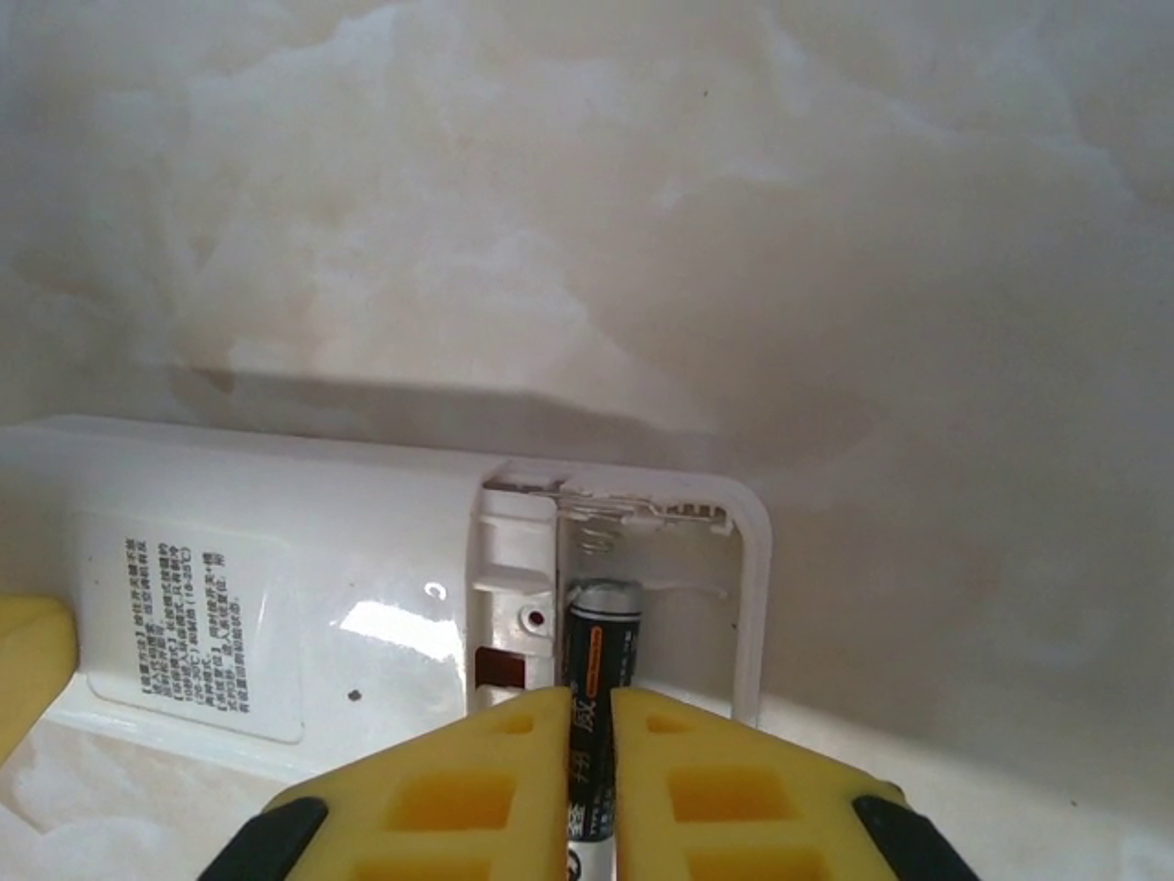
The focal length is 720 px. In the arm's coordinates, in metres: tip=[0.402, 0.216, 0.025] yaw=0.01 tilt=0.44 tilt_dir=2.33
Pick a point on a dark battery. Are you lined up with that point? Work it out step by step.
Dark battery: pixel (600, 634)
Going straight down, the gripper lands at: (620, 674)
Offset right in the picture ≈ 0.000 m
Offset up in the picture ≈ 0.010 m
Picture right, in the arm's axes = (cos(yaw), sin(yaw)) = (cos(0.01), sin(0.01)) = (1.000, 0.010)
Picture up, in the arm's axes = (-sin(yaw), cos(yaw)) = (-0.010, 1.000)
Move = offset right * picture right + offset up * picture up = 0.000 * (1.000, 0.010) + 0.010 * (-0.010, 1.000) = (0.000, 0.010) m
Goal = tip + move = (0.402, 0.216) + (0.000, 0.010) = (0.402, 0.226) m
Distance to move = sqrt(0.000^2 + 0.010^2) = 0.010 m
Lined up (within 0.02 m)? 0.010 < 0.02, so yes
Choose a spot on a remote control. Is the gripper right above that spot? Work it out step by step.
Remote control: pixel (276, 588)
Going straight down, the gripper lands at: (620, 674)
Offset right in the picture ≈ -0.045 m
Offset up in the picture ≈ 0.014 m
Picture right, in the arm's axes = (cos(yaw), sin(yaw)) = (cos(0.01), sin(0.01)) = (1.000, 0.010)
Picture up, in the arm's axes = (-sin(yaw), cos(yaw)) = (-0.010, 1.000)
Move = offset right * picture right + offset up * picture up = -0.045 * (1.000, 0.010) + 0.014 * (-0.010, 1.000) = (-0.045, 0.014) m
Goal = tip + move = (0.402, 0.216) + (-0.045, 0.014) = (0.357, 0.230) m
Distance to move = sqrt((-0.045)^2 + 0.014^2) = 0.047 m
Lined up (within 0.02 m)? 0.047 >= 0.02, so no
